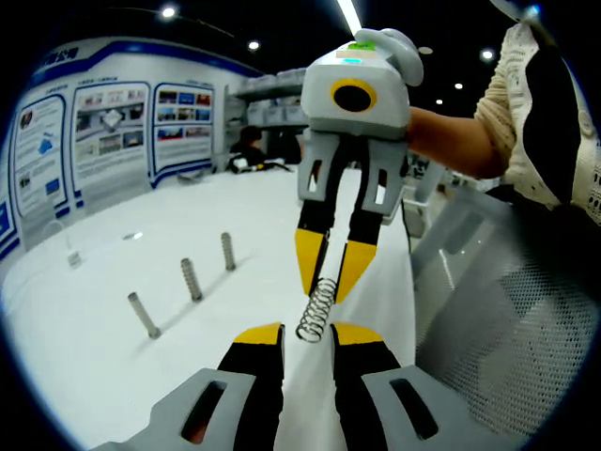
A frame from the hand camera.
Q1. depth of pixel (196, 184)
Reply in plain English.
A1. From where the picture was taken, pixel (196, 184) is about 923 millimetres away.

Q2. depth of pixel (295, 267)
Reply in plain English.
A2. From where the picture was taken, pixel (295, 267) is about 294 millimetres away.

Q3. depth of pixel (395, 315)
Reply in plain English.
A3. From where the picture was taken, pixel (395, 315) is about 201 millimetres away.

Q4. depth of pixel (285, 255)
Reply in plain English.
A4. From where the picture was taken, pixel (285, 255) is about 323 millimetres away.

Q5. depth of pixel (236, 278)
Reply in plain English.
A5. From where the picture was taken, pixel (236, 278) is about 260 millimetres away.

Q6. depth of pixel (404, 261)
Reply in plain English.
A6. From where the picture was taken, pixel (404, 261) is about 308 millimetres away.

